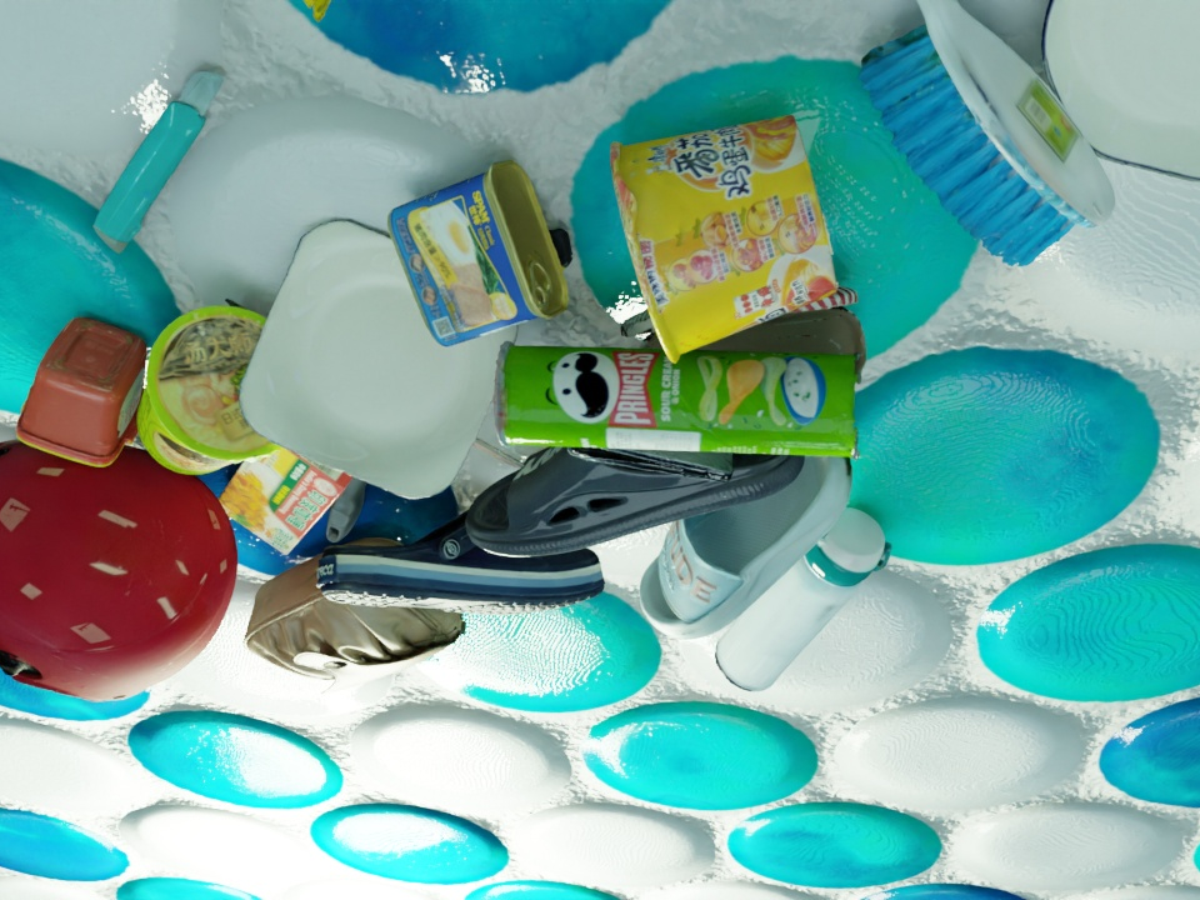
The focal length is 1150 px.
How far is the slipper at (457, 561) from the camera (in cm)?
98.7
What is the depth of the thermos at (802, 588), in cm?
102.0
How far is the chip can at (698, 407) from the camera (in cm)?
75.7
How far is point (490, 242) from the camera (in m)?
0.714
